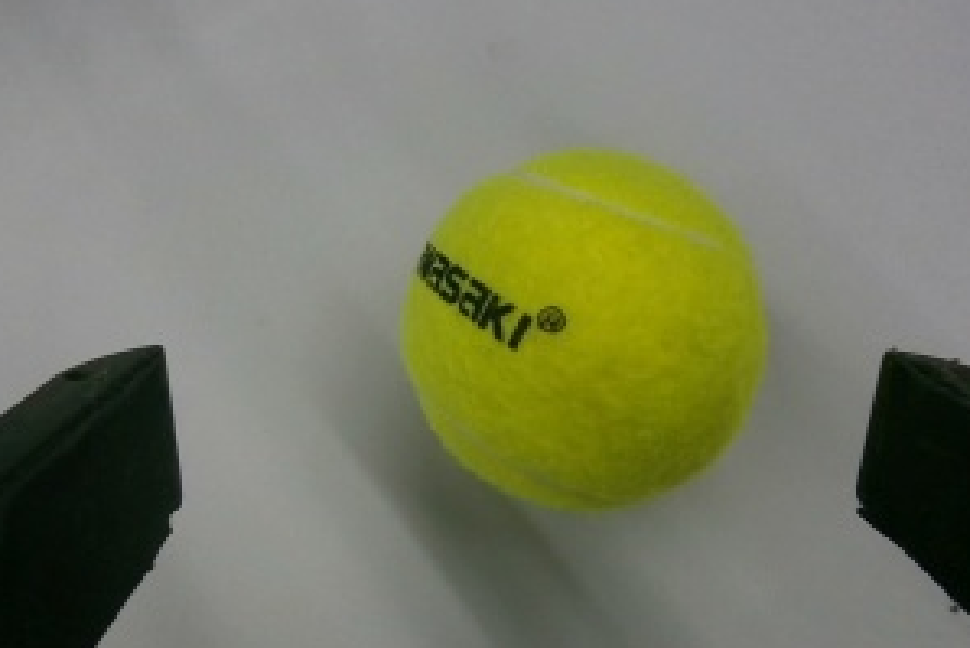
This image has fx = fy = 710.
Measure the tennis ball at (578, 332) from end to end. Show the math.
True size: about 5.9 cm
Endpoints: (418, 391), (755, 268)
Size in pixels = sqrt((755 - 418)^2 + (391 - 268)^2) = 359 px
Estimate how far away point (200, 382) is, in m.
0.165
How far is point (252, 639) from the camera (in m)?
0.148
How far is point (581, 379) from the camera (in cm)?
10.3
